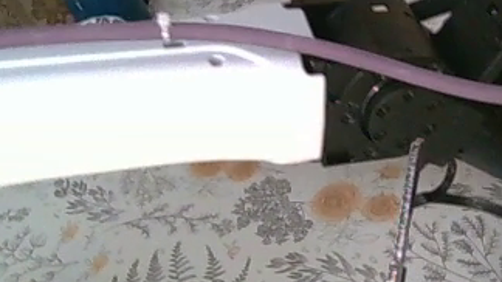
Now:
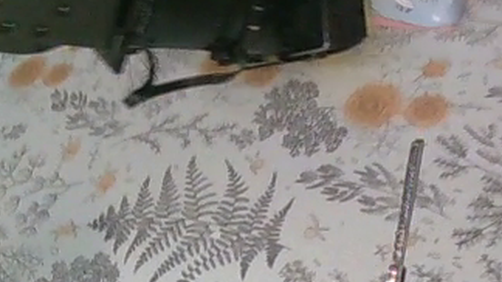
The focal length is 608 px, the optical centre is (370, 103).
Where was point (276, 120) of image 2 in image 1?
[253, 211]
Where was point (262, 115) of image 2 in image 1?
[241, 207]
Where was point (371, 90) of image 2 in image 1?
[335, 188]
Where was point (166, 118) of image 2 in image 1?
[156, 207]
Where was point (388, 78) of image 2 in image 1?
[350, 178]
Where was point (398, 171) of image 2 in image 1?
[354, 259]
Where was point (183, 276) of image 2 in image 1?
out of view
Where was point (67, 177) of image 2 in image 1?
[64, 257]
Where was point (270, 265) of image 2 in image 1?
out of view
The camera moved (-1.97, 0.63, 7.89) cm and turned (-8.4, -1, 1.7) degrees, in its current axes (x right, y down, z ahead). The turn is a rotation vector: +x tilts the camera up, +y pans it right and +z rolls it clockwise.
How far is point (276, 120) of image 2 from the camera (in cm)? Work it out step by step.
In image 1: (253, 211)
Lens distortion: small
Corrected for the turn = (253, 211) rotated by (8.4, 1, -1.7) degrees = (268, 124)
Shift in x = 268 - 276 = -8 px, too small to triangulate
Depth ≈ 45.5 cm
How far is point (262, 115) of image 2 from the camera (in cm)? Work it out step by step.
In image 1: (241, 207)
Lens distortion: small
Corrected for the turn = (241, 207) rotated by (8.4, 1, -1.7) degrees = (256, 120)
Shift in x = 256 - 262 = -6 px, too small to triangulate
Depth ≈ 46.2 cm
